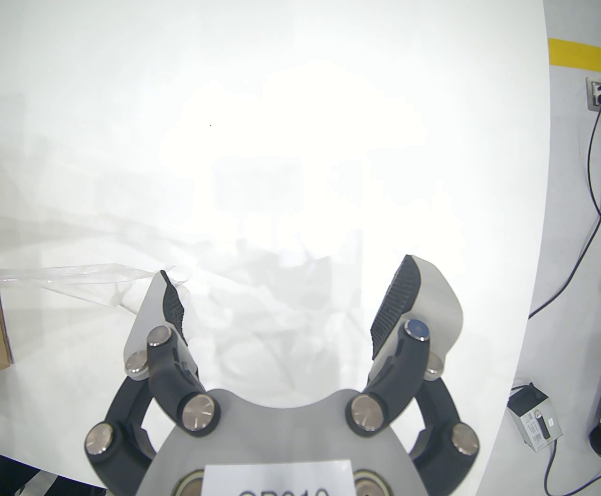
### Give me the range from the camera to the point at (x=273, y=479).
5.3 cm

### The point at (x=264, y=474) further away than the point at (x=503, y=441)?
No

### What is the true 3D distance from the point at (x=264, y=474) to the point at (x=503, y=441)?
130.9 cm

